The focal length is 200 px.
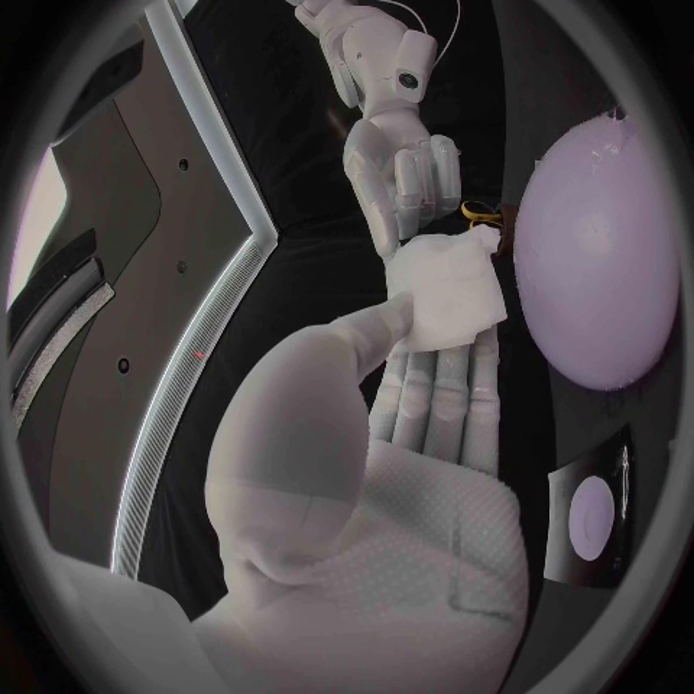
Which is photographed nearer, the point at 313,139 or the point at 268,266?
the point at 313,139

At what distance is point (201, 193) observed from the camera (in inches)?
34.65

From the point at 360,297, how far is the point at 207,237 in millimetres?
1064

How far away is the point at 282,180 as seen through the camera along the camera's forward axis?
1075mm

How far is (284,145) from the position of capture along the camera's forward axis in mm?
880

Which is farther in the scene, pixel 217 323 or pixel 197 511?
pixel 217 323

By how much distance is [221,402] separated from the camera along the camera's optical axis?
2.957ft

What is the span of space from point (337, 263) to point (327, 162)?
1.535 feet

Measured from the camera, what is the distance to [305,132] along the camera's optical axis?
2.564 feet

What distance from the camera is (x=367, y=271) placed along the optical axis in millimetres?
904

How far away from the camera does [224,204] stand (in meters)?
1.040

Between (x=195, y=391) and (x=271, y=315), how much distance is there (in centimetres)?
67.4

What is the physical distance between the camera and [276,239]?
1440 mm

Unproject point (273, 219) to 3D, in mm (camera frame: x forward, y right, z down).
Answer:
(1366, -599, -824)

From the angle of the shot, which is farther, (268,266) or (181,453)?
(268,266)

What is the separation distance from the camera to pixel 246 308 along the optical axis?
1197 millimetres

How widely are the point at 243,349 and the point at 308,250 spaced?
636 millimetres

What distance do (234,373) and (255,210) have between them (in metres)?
0.984

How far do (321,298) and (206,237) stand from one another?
2.897 feet

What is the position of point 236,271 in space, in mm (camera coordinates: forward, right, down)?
(1231, -810, -444)

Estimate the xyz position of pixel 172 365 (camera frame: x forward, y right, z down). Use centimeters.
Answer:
(92.5, -109.8, 8.3)
